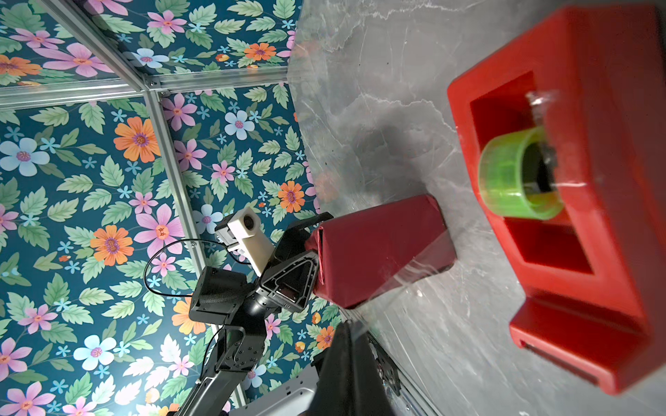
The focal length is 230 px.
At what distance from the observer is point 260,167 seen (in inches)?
30.75

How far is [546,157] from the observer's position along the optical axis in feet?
0.30

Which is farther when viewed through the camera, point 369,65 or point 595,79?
point 369,65

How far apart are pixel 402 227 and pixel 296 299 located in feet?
0.54

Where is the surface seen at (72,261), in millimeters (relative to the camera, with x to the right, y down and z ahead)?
(-724, 149, 610)

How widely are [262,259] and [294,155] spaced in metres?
0.55

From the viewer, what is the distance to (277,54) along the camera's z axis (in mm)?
679

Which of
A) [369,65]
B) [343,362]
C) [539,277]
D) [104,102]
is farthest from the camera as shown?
[104,102]

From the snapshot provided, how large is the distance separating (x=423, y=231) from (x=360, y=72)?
0.23 meters

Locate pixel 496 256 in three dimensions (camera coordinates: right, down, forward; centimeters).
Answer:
(13.1, 4.5, 20.5)

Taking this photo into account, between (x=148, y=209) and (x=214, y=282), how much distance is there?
51.8 cm

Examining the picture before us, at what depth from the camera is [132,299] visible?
0.66 metres

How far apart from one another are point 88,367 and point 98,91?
2.255 ft

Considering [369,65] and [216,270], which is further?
[216,270]

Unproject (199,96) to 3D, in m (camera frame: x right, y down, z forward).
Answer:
(-0.456, -0.301, 0.710)

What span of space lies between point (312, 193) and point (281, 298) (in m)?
0.57

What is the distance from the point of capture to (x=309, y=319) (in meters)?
0.84

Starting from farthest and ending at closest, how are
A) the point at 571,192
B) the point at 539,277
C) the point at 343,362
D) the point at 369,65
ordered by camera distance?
the point at 369,65
the point at 539,277
the point at 571,192
the point at 343,362

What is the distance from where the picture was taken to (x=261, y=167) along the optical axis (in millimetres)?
782

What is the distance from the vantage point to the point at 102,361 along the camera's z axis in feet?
2.09

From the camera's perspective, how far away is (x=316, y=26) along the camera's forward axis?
16.94 inches

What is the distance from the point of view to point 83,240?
61.6 cm

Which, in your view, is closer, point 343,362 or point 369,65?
point 343,362
